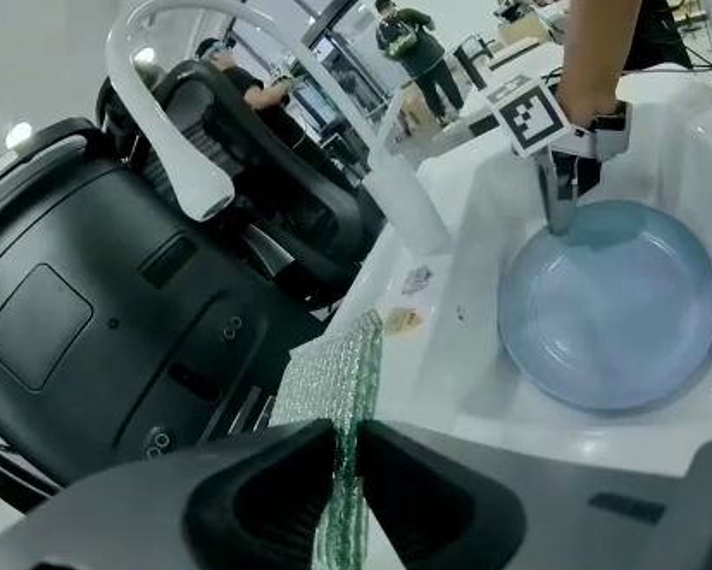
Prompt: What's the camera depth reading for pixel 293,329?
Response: 21.1 inches or so.

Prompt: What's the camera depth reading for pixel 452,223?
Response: 12.5 inches or so.

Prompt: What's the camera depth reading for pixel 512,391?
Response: 9.9 inches or so.

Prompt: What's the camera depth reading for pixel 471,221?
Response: 12.7 inches or so.

